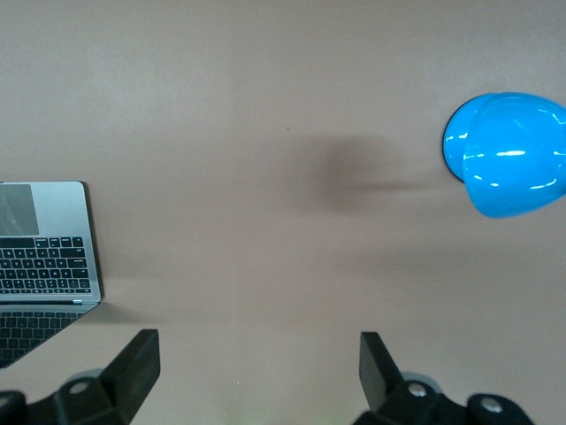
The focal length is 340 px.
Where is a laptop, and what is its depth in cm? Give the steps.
Location: (49, 276)
Opposite edges: (51, 181), (51, 336)
Size in the image = 336 − 181 = 155 px
Actual size ≈ 23.7 cm
Distance = focal length × actual size ÷ size in the image = 340 × 23.7 ÷ 155 = 52.0 cm
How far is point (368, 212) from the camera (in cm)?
55.9
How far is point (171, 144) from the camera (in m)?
0.535
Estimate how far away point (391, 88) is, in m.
0.515
